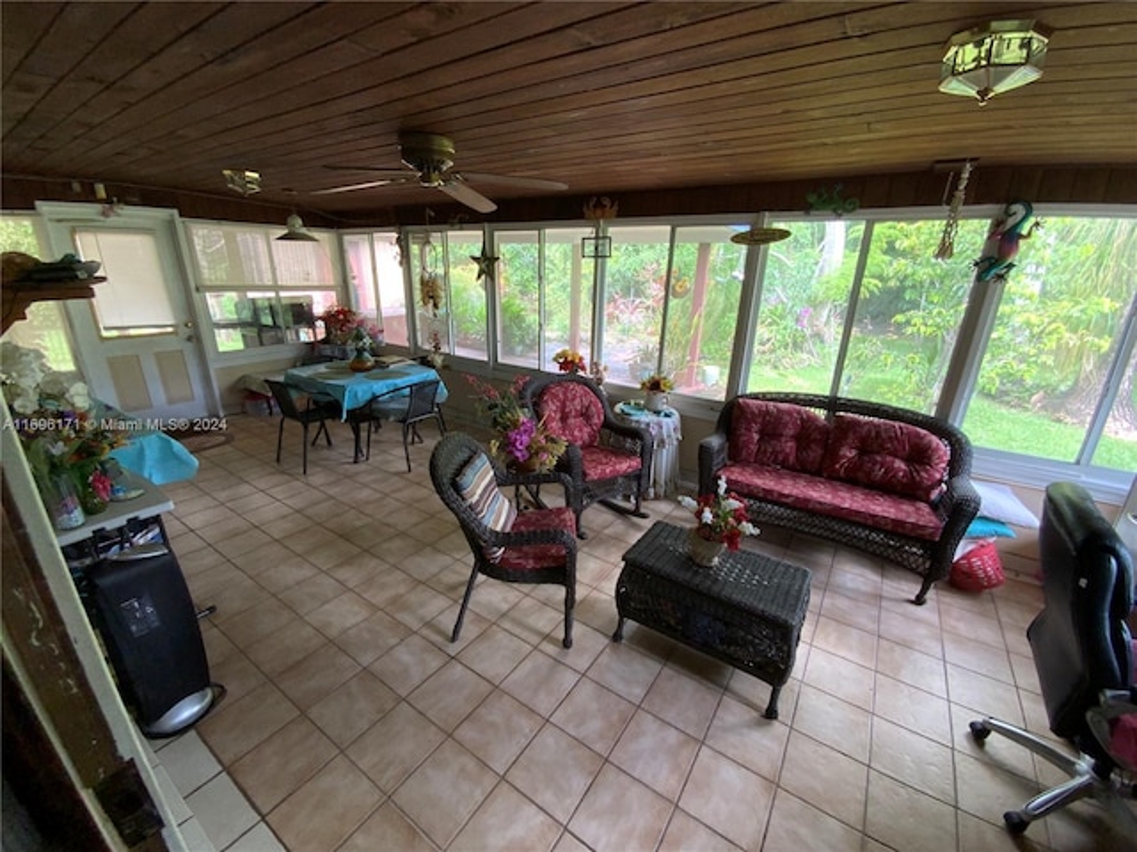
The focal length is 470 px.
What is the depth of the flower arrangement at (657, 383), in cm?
354.3
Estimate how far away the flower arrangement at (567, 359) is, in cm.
381.6
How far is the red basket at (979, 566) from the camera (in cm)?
264.8
